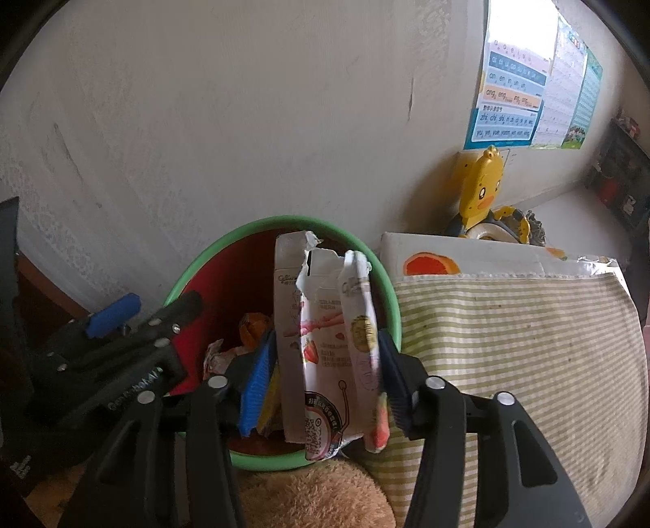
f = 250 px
Operator: For the spot at pixel (346, 98) and the spot at pixel (373, 425), which is farther from the camera? Answer in a sentence.
Robot: That's the spot at pixel (346, 98).
Operator: Estimate the camera's range to the spot at pixel (347, 202). Measure in millimetres. Tell me briefly.
Robot: About 522 millimetres.
Operator: i need the depth for the spot at pixel (322, 229)
Measure in millimetres. Answer in a sentence.
Robot: The camera is 236 millimetres from the spot at pixel (322, 229).
